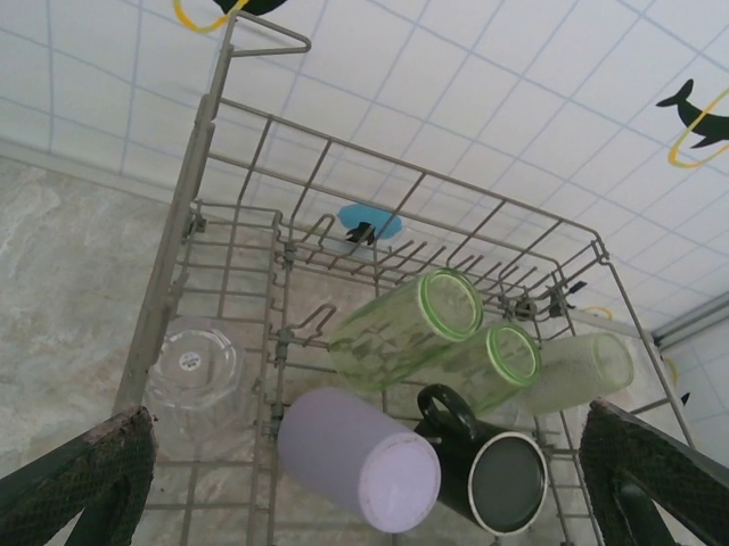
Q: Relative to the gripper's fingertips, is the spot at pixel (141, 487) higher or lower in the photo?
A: lower
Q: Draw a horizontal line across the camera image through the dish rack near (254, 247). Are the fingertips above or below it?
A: below
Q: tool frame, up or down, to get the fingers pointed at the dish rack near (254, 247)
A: down
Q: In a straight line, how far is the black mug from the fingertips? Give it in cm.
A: 29.8
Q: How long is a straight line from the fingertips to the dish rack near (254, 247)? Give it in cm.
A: 45.0
